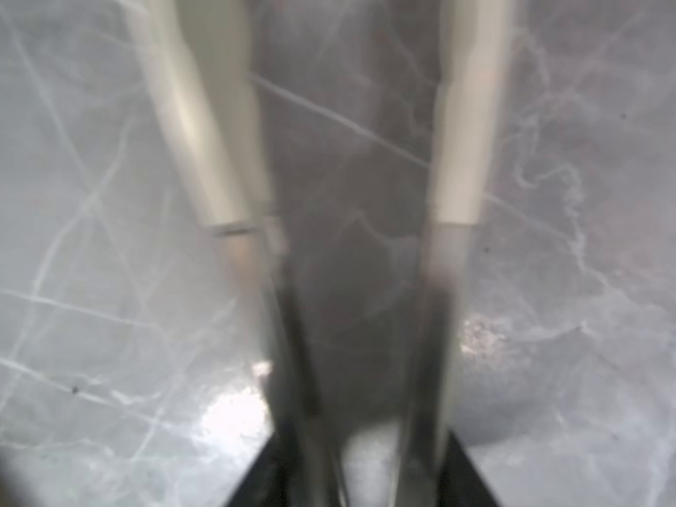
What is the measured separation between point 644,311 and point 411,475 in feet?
0.239

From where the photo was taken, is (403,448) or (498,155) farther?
(403,448)

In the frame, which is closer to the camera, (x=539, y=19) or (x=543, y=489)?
(x=539, y=19)

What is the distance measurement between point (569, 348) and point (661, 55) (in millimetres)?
69

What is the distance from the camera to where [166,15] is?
0.074 meters

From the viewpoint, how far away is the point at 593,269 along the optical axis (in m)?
0.081

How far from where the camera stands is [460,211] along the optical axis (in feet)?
0.262

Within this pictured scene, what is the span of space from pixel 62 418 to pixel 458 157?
0.422 ft

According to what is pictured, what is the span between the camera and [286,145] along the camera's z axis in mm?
79

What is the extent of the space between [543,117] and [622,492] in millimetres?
109

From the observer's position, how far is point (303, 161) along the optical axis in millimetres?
80

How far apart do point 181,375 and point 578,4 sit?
0.129 m

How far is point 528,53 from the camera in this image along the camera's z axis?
0.071m

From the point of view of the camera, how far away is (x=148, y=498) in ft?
0.351

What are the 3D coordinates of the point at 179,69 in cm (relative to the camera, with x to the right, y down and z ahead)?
(-3.5, -3.9, 7.6)

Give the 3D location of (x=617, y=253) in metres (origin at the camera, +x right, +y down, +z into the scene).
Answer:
(0.071, 0.000, 0.079)

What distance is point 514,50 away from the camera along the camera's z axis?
7.1 cm

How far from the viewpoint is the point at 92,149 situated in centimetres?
8.2

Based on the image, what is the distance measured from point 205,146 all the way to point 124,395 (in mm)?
71

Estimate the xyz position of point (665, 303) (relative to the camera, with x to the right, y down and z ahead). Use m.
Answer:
(0.087, 0.012, 0.082)

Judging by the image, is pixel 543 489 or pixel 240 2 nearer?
pixel 240 2
